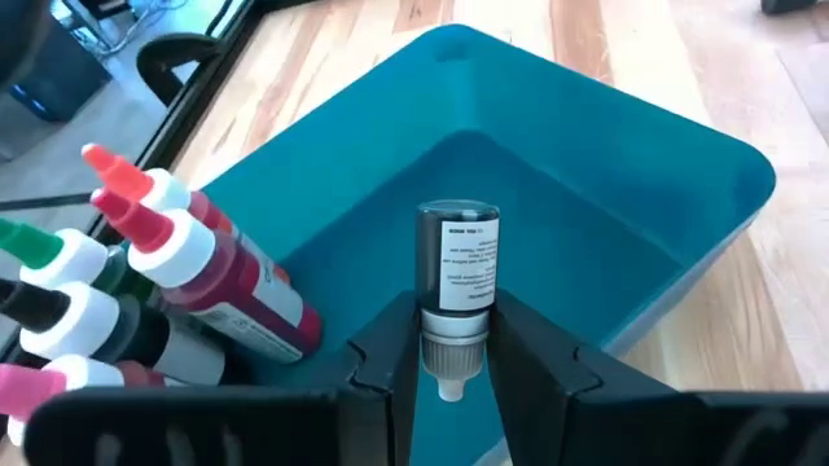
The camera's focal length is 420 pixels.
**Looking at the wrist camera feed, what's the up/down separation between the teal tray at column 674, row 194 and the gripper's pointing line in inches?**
Up 0.5 inches.

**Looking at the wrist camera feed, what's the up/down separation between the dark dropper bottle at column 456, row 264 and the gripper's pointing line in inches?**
Up 0.8 inches.

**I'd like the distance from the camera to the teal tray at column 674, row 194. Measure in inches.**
6.9 inches.

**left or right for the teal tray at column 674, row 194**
Right.

